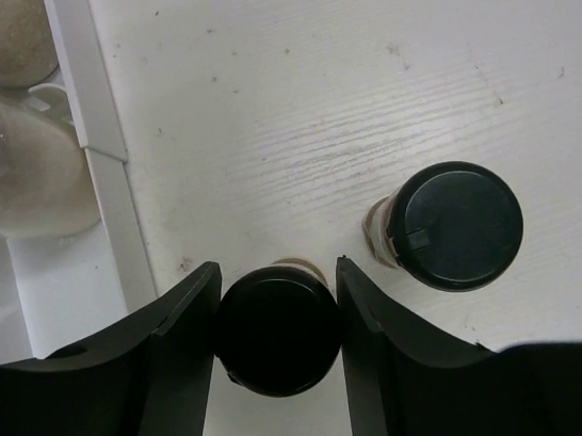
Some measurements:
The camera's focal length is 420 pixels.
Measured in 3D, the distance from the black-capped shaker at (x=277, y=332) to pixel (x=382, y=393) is 5.6 cm.
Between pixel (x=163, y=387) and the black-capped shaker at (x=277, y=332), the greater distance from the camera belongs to the black-capped shaker at (x=277, y=332).
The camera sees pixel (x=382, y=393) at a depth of 7.5 cm.
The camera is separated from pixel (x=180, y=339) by 9.5 cm.
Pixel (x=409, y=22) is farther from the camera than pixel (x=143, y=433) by 16.7 cm.
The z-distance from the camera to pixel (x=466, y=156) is 23.3 cm.
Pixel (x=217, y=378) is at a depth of 23.4 cm.
